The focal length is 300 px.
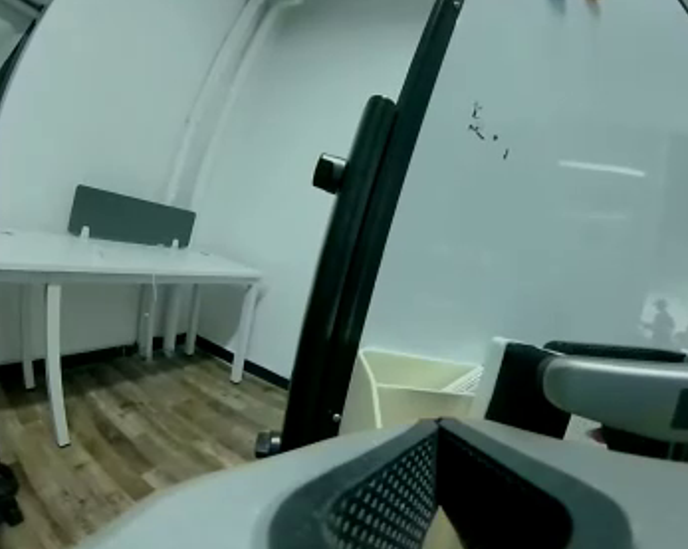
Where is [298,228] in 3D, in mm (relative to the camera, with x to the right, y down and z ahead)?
(-286, -282, 1898)

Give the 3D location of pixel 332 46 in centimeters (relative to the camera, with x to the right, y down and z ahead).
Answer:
(-15.8, -153.9, 179.7)

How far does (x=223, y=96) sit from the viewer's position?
2.01m

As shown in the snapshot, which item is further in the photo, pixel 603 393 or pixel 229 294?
pixel 229 294

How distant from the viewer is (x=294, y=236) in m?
1.91

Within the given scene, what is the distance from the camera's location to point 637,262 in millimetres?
242

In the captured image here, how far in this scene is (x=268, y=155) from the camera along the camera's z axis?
1969 millimetres

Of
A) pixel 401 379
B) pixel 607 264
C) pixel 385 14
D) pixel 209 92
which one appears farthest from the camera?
pixel 209 92

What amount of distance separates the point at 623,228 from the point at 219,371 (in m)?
2.37

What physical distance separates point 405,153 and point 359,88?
1870mm

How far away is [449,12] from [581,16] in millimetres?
182

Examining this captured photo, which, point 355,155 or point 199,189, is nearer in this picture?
point 355,155

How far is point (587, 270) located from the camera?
0.23 meters

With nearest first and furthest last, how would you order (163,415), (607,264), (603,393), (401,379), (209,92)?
1. (603,393)
2. (401,379)
3. (607,264)
4. (163,415)
5. (209,92)

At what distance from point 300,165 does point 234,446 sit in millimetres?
1629

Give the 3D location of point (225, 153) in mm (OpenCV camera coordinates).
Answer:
(-878, -853, 2109)

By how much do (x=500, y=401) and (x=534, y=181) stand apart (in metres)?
0.18

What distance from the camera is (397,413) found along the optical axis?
6.49 inches

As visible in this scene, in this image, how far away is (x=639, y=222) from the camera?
0.771 ft

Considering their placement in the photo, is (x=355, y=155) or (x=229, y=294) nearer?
(x=355, y=155)

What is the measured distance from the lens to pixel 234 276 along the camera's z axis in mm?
1804

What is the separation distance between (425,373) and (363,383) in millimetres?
63

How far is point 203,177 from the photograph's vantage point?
211.9 cm
